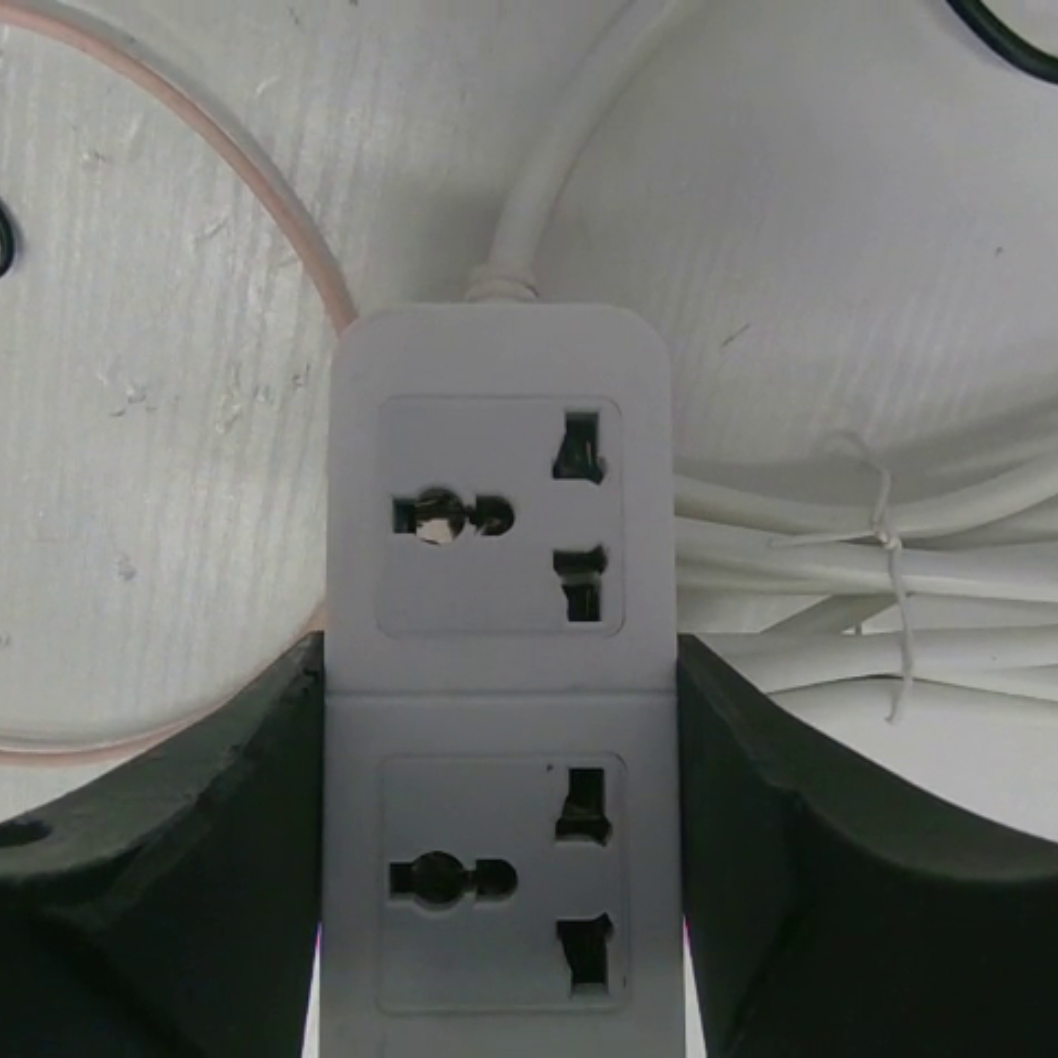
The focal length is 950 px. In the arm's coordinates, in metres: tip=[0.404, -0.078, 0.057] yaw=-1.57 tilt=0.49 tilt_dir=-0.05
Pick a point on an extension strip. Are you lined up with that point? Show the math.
Extension strip: at (499, 472)
Spot straight below the gripper: (500, 638)
Offset right in the image ~ 0.000 m
Offset up in the image ~ 0.032 m
Image right, in the arm's axes = (cos(yaw), sin(yaw)) = (cos(-1.57), sin(-1.57)) = (0.001, -1.000)
Image up, in the arm's axes = (-sin(yaw), cos(yaw)) = (1.000, 0.001)
Move = offset right * image right + offset up * image up = 0.000 * (0.001, -1.000) + 0.032 * (1.000, 0.001) = (0.032, 0.000) m
Goal = tip + move = (0.404, -0.078) + (0.032, 0.000) = (0.436, -0.078) m
Length of the move = sqrt(0.032**2 + 0.000**2) = 0.032 m
Lined up (within 0.02 m)? 0.032 >= 0.02, so no
